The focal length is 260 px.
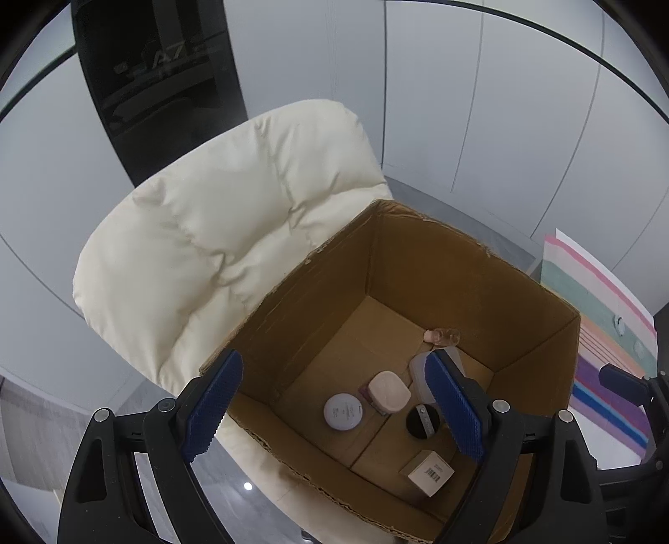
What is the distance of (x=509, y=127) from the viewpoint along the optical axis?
2.257 feet

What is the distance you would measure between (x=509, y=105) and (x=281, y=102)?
0.84 meters

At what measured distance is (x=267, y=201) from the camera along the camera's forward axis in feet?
1.14

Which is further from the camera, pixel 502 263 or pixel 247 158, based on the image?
pixel 247 158

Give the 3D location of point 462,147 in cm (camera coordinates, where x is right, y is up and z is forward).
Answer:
(57.5, 60.6, 91.8)

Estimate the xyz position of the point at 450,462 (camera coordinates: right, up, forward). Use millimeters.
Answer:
(178, -270, 289)

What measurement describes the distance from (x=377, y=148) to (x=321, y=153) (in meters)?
1.02

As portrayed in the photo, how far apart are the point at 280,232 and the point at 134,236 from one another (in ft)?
0.74

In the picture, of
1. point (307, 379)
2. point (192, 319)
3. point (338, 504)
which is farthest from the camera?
point (307, 379)

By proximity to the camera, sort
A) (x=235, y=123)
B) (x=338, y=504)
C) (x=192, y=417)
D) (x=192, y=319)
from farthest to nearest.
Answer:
(x=235, y=123)
(x=192, y=319)
(x=338, y=504)
(x=192, y=417)

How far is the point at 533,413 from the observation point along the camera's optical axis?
0.617 ft

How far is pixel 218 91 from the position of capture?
1.599 ft

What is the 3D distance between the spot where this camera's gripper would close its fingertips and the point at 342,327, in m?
0.30

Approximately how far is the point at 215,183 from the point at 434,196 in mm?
1213

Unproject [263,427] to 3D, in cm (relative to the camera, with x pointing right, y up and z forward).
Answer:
(-6.3, -13.1, 20.3)

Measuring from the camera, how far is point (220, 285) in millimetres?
341

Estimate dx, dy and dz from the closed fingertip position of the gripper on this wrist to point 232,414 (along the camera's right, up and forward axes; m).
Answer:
(-0.075, -0.062, 0.033)

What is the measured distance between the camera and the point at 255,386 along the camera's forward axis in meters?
0.28

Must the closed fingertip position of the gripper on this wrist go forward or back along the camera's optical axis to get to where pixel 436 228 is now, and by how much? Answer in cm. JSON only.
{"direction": "forward", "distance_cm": 13.8}

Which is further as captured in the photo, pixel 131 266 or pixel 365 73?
pixel 365 73

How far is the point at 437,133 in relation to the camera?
3.151ft

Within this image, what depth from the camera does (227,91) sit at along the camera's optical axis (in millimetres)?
505

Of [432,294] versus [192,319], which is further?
[432,294]

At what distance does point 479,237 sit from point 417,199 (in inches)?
14.72

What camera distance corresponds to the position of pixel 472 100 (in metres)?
0.72

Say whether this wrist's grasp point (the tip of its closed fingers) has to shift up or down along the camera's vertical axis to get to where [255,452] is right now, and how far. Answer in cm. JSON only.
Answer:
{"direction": "down", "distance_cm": 15.5}

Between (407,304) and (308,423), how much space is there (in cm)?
24.2
